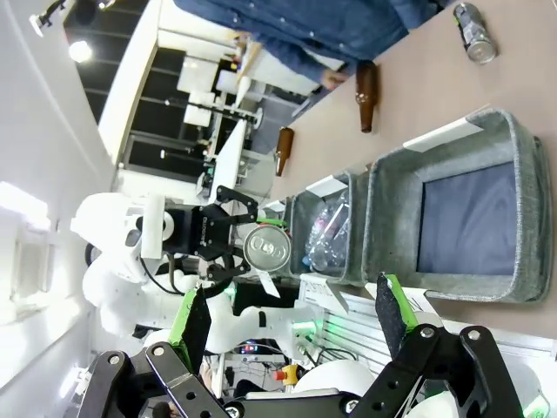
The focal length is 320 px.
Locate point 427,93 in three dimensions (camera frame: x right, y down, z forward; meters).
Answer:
(0.293, -0.235, 0.520)

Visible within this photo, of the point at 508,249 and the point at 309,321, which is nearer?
the point at 508,249

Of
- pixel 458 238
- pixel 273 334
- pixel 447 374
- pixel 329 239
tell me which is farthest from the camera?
pixel 273 334

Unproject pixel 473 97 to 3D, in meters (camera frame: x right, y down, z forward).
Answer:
(0.318, -0.190, 0.408)

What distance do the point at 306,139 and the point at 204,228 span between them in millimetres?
684

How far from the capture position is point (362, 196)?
567mm

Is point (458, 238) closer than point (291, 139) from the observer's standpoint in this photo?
Yes

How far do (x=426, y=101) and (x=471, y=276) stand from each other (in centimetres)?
33.0

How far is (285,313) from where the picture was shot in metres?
1.050

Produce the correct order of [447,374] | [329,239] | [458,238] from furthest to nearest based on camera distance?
[329,239]
[458,238]
[447,374]

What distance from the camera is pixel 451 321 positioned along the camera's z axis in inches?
16.35

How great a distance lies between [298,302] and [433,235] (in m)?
0.684

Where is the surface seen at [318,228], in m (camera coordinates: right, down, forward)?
(0.114, 0.025, 0.775)

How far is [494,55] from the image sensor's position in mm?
349

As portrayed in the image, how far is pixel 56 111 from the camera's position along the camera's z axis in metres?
2.586

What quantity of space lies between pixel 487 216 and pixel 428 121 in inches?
8.75

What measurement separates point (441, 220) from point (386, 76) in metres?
0.371

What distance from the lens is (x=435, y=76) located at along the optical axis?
19.60 inches

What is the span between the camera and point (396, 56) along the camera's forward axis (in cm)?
60.9

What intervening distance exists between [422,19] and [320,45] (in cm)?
30.5

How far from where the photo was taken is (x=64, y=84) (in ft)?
8.577

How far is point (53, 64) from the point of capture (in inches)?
89.02

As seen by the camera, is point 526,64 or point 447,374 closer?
point 447,374
